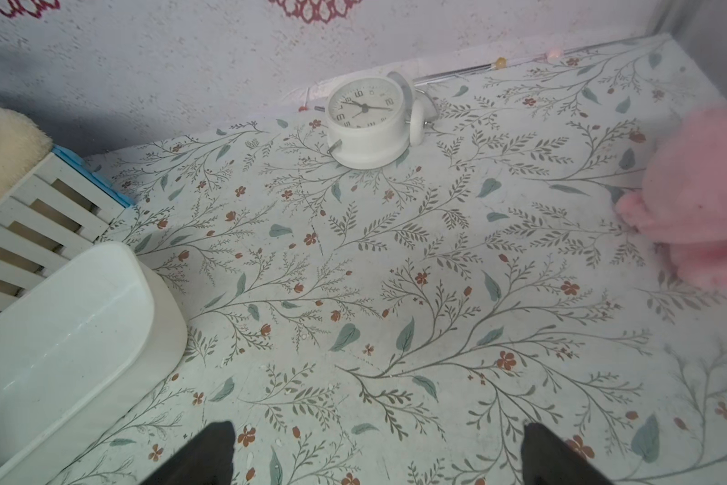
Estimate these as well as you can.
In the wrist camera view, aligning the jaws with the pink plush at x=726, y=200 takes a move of 23.7 centimeters to the right and 3.3 centimeters up.
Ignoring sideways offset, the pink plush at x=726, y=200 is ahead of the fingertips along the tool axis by 14.4 centimeters.
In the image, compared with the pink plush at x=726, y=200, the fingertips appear lower.
